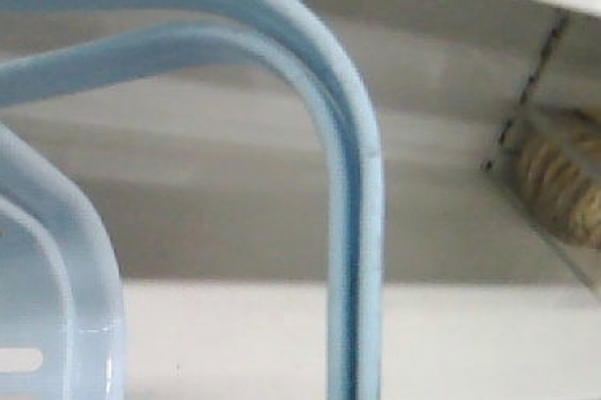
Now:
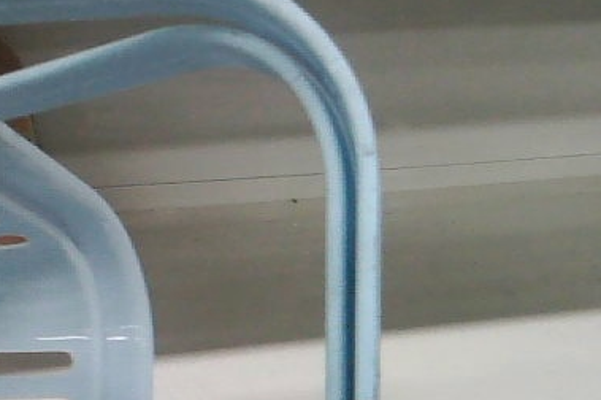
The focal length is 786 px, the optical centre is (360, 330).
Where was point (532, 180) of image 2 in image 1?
[209, 141]
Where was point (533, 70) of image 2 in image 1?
hidden
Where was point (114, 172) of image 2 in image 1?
out of view
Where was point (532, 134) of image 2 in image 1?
[215, 97]
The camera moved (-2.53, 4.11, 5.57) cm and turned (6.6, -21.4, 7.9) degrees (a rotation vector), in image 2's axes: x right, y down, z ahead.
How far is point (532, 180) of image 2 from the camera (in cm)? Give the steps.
Same point in image 1: (209, 141)
Lens distortion: small
With the camera's turn undone = (209, 141) rotated by (-6.6, 21.4, -7.9) degrees = (488, 238)
Disparity in y = 238 - 180 = 58 px
Pixels from centre = 238 - 330 = -92 px
Depth = (focal length * move down - pixels from centre * move ahead) / disparity = (786 * 4.11 - (-92) * 5.57) / 58 = (3230.46 - (-512.44)) / 58 = 3742.9 / 58 = 64.5 cm
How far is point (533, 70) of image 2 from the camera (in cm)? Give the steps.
Same point in image 1: hidden, so can't triangulate
Depth ≈ 61.2 cm
